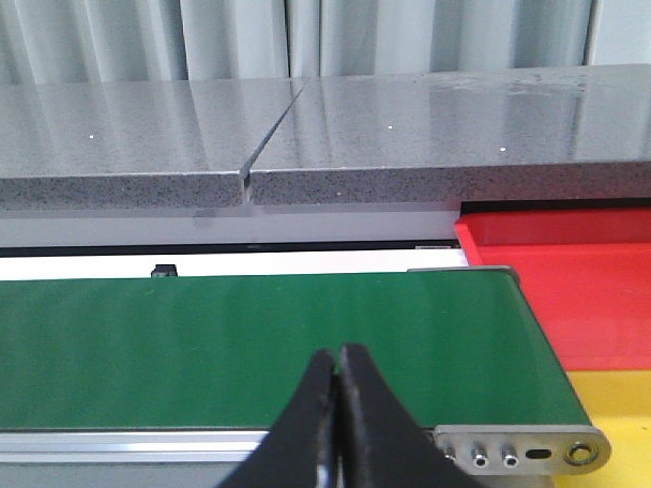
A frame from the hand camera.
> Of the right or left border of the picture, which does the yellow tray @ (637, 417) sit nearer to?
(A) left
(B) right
B
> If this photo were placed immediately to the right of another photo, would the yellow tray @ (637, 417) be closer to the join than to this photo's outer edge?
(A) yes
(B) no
B
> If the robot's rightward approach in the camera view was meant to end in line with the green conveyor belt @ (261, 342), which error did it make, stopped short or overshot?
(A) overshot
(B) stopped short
A
